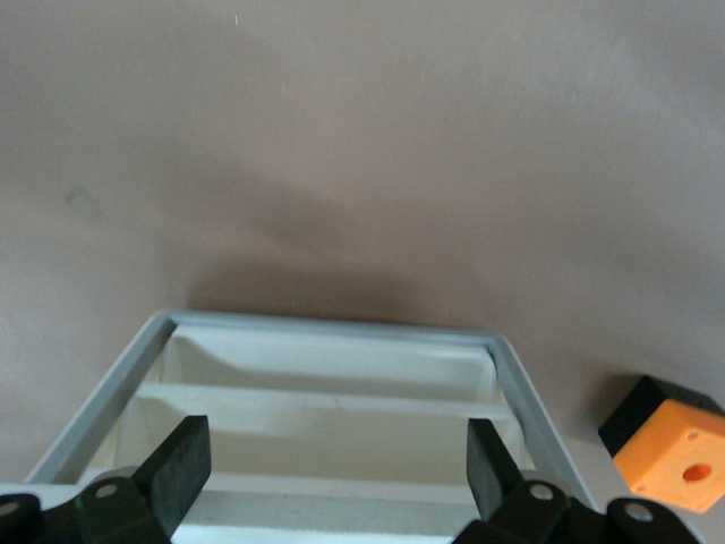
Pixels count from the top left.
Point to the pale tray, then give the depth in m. <341, 374>, 0.359 m
